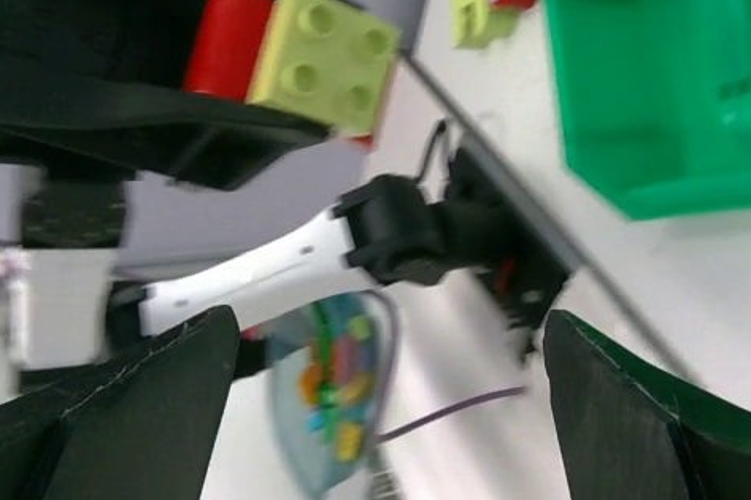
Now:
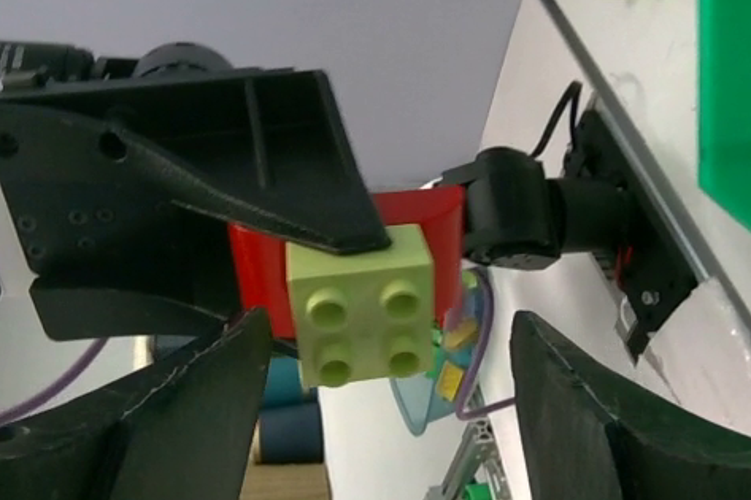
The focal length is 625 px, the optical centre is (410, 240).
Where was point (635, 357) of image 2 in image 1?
[523, 360]
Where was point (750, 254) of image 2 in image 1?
[610, 237]
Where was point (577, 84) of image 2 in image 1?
[446, 121]
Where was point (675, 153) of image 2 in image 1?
[539, 168]
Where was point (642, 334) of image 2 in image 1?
[526, 335]
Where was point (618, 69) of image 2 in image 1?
[481, 108]
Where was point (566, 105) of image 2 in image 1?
[439, 141]
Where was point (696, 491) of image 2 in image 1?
on the gripper
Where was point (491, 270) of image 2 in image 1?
[378, 320]
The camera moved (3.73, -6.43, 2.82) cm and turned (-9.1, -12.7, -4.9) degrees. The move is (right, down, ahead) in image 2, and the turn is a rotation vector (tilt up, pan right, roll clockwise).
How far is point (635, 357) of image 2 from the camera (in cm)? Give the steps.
Match in image 1: (523, 360)
Lens distortion: small
With the camera's turn undone = (523, 360) rotated by (9.1, 12.7, 4.9) degrees = (664, 279)
Shift in y = 279 − 357 = -78 px
Pixels from centre = 279 − 240 = 39 px
Depth = (focal length × move down − pixels from centre × move ahead) ÷ shift = (625 × (-6.43) − 39 × 2.82) ÷ (-78) = (-4018.75 − 109.98) ÷ (-78) = -4128.73 ÷ (-78) = 52.9 cm
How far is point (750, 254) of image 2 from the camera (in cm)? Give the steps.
Match in image 1: (610, 237)
Lens distortion: small
With the camera's turn undone = (610, 237) rotated by (9.1, 12.7, 4.9) degrees = (785, 157)
Shift in y = 157 − 254 = -97 px
Pixels from centre = 157 − 240 = -83 px
Depth = (focal length × move down − pixels from centre × move ahead) ÷ shift = (625 × (-6.43) − (-83) × 2.82) ÷ (-97) = (-4018.75 − (-234.06)) ÷ (-97) = -3784.69 ÷ (-97) = 39.0 cm
